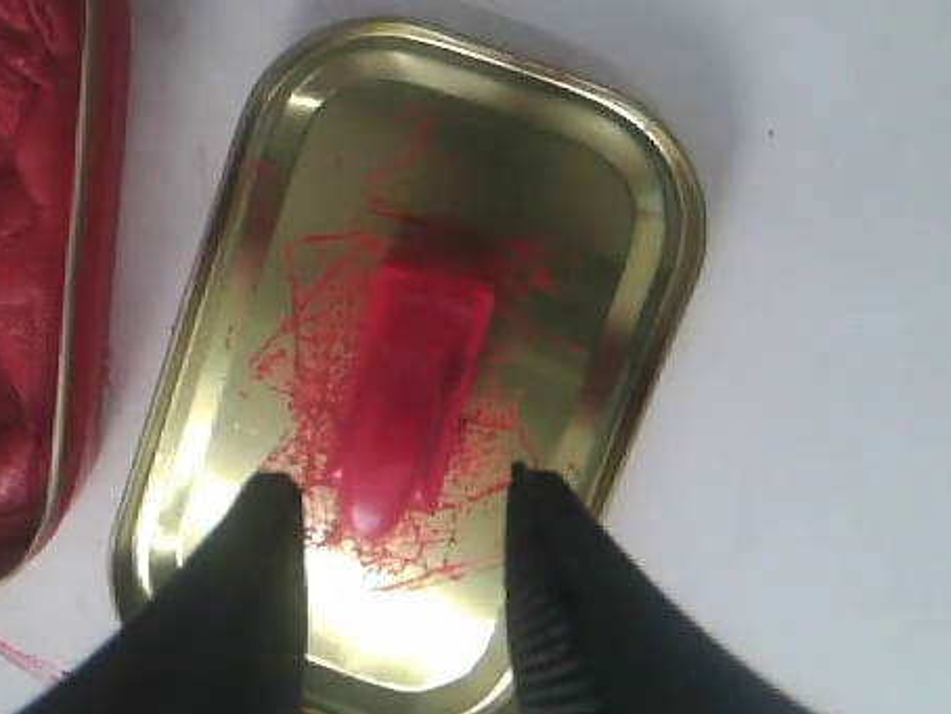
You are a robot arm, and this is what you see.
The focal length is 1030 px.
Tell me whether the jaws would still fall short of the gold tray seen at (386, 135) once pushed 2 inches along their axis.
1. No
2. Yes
2
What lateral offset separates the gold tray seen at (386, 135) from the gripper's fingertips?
0.1 inches left
